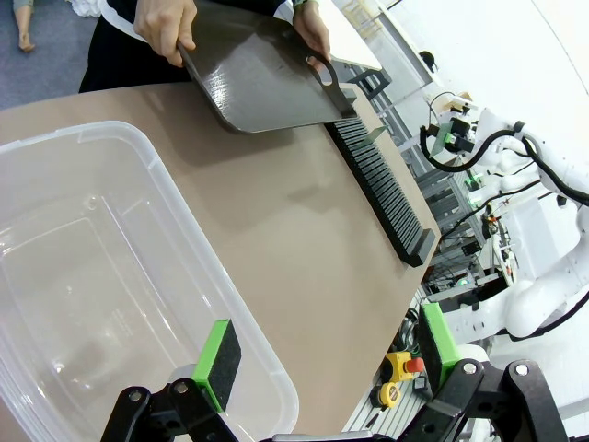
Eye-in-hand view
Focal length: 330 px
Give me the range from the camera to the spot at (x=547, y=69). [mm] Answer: The z-distance from the camera to the spot at (x=547, y=69) is 2171 millimetres.
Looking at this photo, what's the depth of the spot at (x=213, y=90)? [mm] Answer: In this image, the depth of the spot at (x=213, y=90) is roughly 423 millimetres.
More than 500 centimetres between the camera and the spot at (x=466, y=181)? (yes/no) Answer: No
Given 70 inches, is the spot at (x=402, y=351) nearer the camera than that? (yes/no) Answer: Yes
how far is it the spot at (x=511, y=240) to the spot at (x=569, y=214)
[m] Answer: The distance of the spot at (x=511, y=240) from the spot at (x=569, y=214) is about 0.648 metres.
